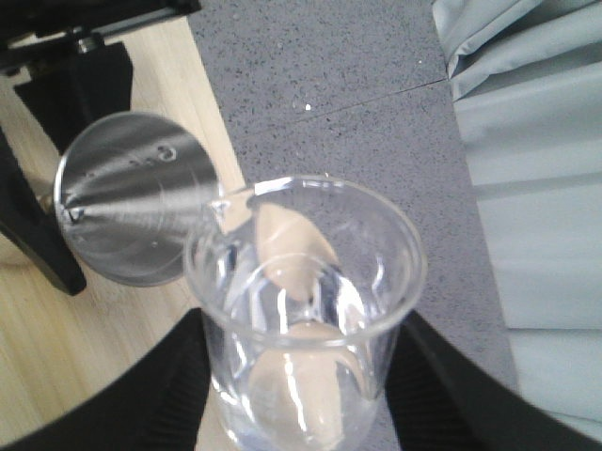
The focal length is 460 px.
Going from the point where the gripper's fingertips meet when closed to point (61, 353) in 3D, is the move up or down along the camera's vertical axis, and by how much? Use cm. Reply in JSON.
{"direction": "down", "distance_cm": 3.6}

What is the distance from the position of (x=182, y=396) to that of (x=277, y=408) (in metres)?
0.04

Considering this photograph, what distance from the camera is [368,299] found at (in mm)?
153

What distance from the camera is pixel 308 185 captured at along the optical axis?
0.416 ft

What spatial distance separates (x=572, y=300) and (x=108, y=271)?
540mm

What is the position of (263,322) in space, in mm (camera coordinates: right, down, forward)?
(-13, 33, 143)

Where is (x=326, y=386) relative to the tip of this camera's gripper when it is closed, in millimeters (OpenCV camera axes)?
(5, 14, 6)

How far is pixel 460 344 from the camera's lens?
512 millimetres

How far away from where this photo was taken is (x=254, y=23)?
0.35 m

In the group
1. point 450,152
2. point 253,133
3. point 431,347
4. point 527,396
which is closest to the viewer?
point 431,347

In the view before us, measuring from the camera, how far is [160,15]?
0.17 metres

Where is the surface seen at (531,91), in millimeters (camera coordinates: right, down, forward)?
(231, -127, 472)

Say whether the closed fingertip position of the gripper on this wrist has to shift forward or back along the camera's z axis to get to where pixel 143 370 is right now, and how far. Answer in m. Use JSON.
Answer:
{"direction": "back", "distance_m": 0.033}

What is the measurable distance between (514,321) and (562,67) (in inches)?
12.12

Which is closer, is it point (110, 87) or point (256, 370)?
point (256, 370)

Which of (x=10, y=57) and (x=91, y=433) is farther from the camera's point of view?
(x=10, y=57)

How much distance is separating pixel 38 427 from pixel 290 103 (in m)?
0.27

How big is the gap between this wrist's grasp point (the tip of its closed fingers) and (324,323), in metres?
0.03

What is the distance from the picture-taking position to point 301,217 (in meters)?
0.13

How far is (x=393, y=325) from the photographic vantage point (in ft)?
0.35

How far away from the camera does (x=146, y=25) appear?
16.8 centimetres

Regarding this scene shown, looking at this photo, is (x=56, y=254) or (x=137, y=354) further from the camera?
(x=137, y=354)

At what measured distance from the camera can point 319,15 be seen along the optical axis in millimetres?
397

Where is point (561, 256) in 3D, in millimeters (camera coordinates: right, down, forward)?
(287, 45, 520)

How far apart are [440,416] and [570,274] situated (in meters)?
0.51

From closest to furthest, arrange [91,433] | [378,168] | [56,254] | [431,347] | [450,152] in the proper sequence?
1. [91,433]
2. [431,347]
3. [56,254]
4. [378,168]
5. [450,152]

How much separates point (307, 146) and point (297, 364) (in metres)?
0.27
